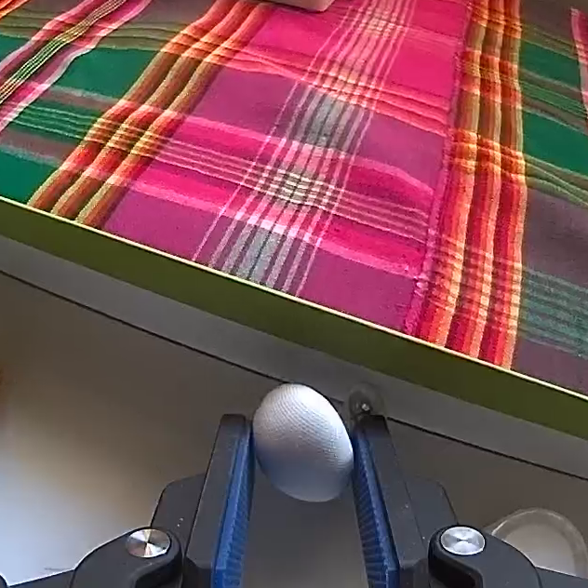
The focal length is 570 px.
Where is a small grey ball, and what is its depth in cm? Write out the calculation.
Position in the image: (302, 443)
Edges: (299, 384), (305, 501)
Span in the image = √((305 - 299)² + (501 - 384)²) = 117 px
Actual span ≈ 2.4 cm
Distance from the camera = focal length × actual span / span in the image = 570 × 2.4 / 117 = 11.7 cm
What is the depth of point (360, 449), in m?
0.107
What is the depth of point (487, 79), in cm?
24.9
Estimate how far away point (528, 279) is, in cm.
17.6
